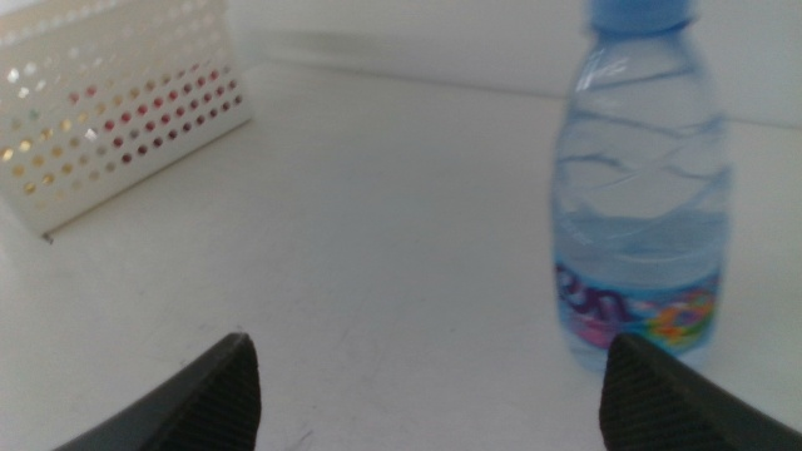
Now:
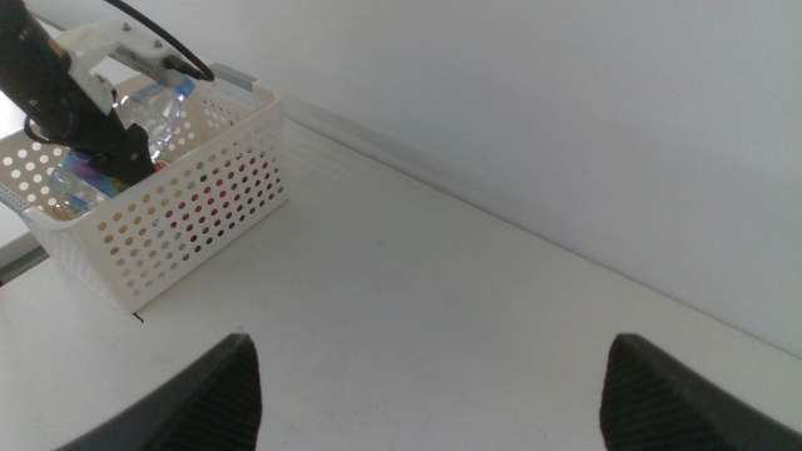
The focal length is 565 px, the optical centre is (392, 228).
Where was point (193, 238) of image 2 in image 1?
[116, 141]
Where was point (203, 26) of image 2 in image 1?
out of view
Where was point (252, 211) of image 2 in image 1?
[198, 123]
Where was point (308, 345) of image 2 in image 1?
[250, 241]
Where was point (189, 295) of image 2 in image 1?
[114, 213]
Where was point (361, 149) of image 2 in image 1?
[348, 67]
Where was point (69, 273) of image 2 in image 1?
out of view
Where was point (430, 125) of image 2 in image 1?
out of view
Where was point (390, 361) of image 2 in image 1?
[360, 244]
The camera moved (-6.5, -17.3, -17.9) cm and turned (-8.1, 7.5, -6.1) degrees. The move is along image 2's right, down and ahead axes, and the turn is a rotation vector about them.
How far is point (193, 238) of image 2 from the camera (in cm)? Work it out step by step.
Same point in image 1: (116, 141)
Lens distortion: small
Without the rotation = (116, 141) rotated by (8.1, -7.5, 6.1) degrees = (21, 9)
Parallax in y = 9 - 238 = -229 px
Pixels from centre = 9 - 228 = -219 px
Depth = (focal length × move down - pixels from centre × move ahead) / parallax = (565 × (-17.3) - (-219) × (-17.9)) / (-229) = (-9774.5 - 3920.1) / (-229) = -13694.6 / (-229) = 59.8 cm
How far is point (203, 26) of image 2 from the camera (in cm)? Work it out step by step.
Same point in image 1: out of view, so can't triangulate
Estimated depth ≈ 85.1 cm
